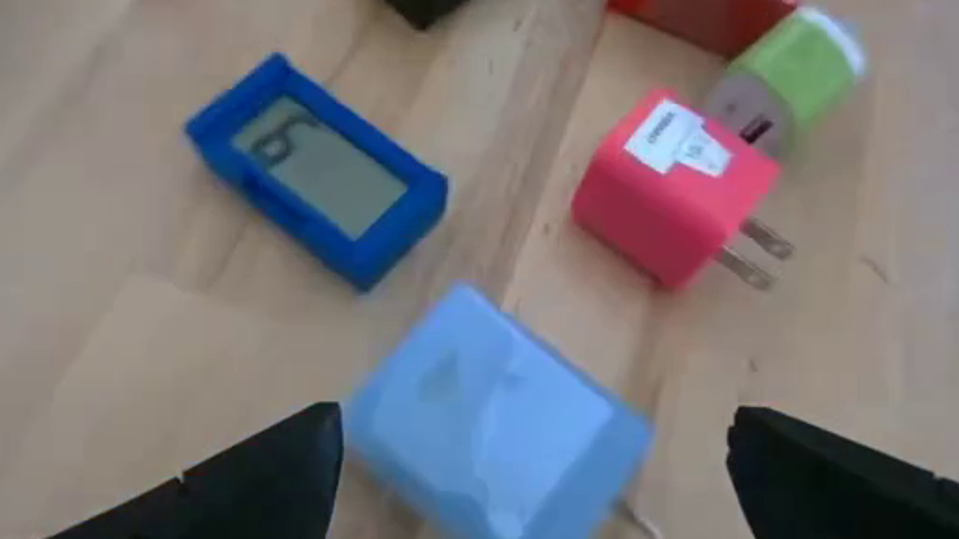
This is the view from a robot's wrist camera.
Would the red plug block at (679, 181) be right of centre in a horizontally flipped copy of this image?
[A] yes
[B] no
[B] no
Were the photo reflected across its horizontal midline, where would the red plug block at (679, 181) end up, left or right?
[A] left
[B] right
[B] right
